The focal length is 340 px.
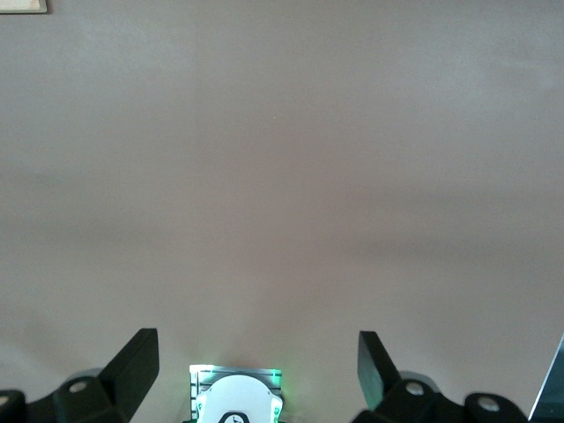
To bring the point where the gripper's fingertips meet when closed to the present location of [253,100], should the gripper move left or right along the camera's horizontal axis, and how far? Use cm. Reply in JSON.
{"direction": "left", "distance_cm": 3.9}

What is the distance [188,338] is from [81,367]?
0.248 m

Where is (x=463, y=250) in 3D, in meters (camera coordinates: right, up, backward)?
(0.339, -0.072, -0.643)

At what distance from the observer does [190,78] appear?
543 millimetres

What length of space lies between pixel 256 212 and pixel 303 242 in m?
0.105

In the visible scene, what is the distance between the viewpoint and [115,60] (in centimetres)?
53.4

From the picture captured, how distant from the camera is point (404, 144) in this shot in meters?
0.579

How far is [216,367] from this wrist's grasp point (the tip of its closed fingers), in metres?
0.640

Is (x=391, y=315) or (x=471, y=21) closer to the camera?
(x=471, y=21)

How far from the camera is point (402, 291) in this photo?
2.196ft

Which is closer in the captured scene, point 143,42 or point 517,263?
point 143,42

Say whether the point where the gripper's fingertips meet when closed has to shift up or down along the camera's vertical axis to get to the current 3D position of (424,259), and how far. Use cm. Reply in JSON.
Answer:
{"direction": "down", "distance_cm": 2.9}

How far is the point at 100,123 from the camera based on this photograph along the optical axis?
56.5 cm

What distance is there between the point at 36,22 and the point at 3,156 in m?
0.229

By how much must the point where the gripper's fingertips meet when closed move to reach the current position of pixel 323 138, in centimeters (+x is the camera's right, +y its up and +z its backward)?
(7.8, 18.5, -41.1)

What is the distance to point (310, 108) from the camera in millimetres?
559

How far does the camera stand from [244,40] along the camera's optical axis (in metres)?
0.526

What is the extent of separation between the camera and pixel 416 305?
0.680 meters

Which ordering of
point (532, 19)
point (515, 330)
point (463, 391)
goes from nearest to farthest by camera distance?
1. point (532, 19)
2. point (515, 330)
3. point (463, 391)

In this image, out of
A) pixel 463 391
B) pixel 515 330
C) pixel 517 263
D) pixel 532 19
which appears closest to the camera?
pixel 532 19

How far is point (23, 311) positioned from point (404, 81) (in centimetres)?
83.8

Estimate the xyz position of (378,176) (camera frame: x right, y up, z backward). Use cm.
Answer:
(16.5, 6.3, -59.6)

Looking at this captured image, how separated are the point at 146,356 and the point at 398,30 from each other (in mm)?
564

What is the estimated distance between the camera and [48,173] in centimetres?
59.1

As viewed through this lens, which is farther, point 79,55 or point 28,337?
point 28,337

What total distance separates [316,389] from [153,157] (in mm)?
593

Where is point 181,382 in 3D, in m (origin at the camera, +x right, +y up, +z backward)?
(-0.225, -0.370, -0.740)
